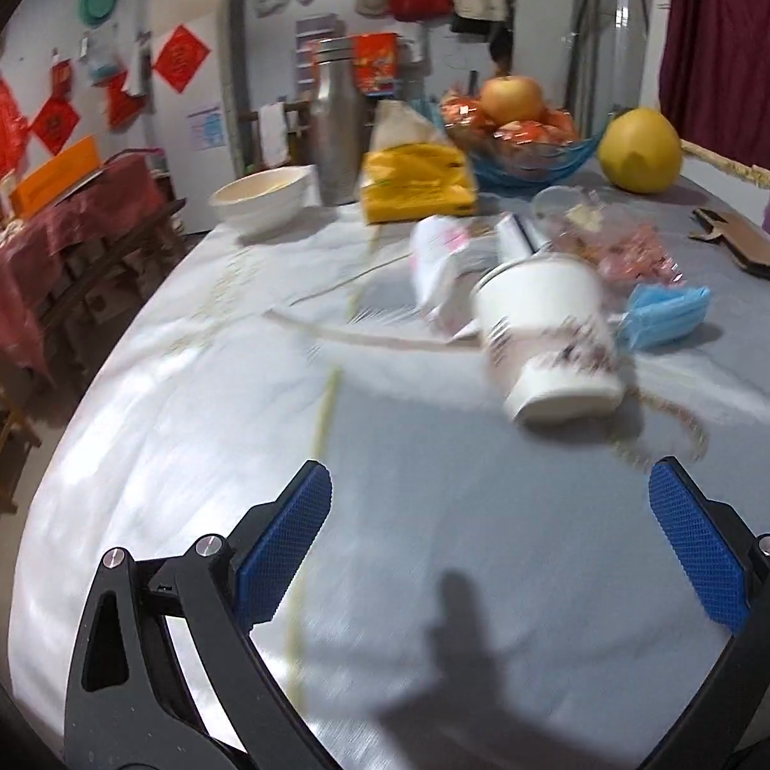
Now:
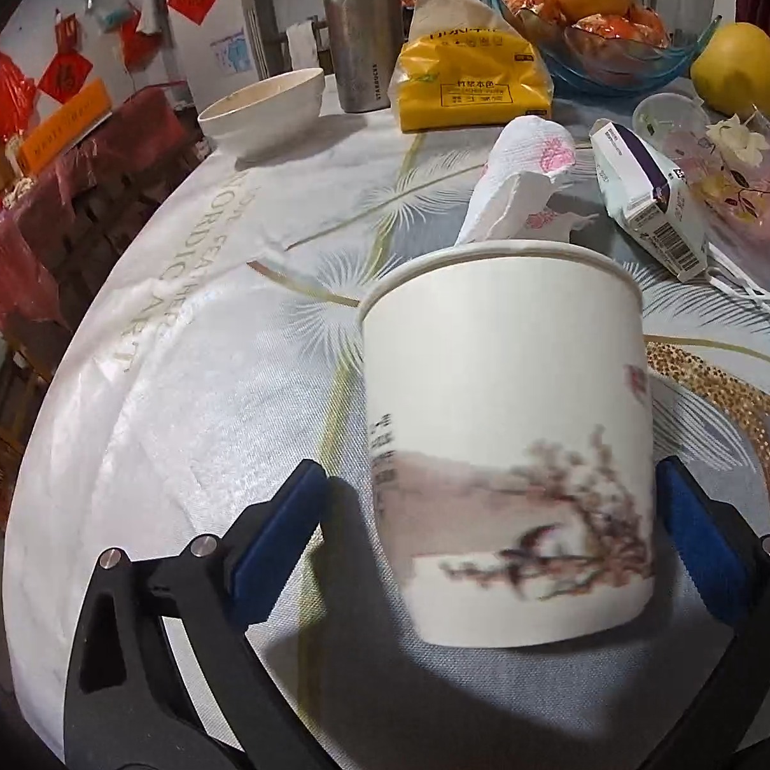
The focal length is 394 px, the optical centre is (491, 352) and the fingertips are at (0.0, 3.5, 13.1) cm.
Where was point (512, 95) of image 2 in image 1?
[446, 194]
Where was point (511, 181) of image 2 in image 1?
[431, 263]
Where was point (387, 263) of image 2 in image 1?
[359, 315]
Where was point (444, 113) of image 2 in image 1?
[397, 210]
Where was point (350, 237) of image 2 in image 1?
[336, 297]
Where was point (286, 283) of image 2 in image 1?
[293, 325]
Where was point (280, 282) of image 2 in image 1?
[289, 324]
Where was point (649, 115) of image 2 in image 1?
[540, 205]
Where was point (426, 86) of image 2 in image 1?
[385, 189]
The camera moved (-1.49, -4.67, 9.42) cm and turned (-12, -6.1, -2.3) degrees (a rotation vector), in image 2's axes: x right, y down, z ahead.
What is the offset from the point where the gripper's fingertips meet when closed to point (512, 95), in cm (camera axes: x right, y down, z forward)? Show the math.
Same point in image 1: (446, 194)
Lens distortion: too large to triangulate
Depth by eye ≈ 25.7 cm
Right of the camera ≈ 1.7 cm
Down from the camera ≈ -19.9 cm
From the fingertips = (right, down, depth) − fingertips = (1.7, -19.9, 25.7) − (0.0, 3.5, 13.1) = (1.7, -23.4, 12.6) cm
Would the fingertips close on that exact spot? no
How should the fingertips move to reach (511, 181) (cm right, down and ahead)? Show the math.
Same point in image 1: (431, 263)
Lens distortion: too large to triangulate
Depth by eye ≈ 14.5 cm
Right of the camera ≈ 0.8 cm
Down from the camera ≈ -6.8 cm
From the fingertips = (right, down, depth) − fingertips = (0.8, -6.8, 14.5) − (0.0, 3.5, 13.1) = (0.8, -10.3, 1.4) cm
Would the fingertips close on that exact spot? no
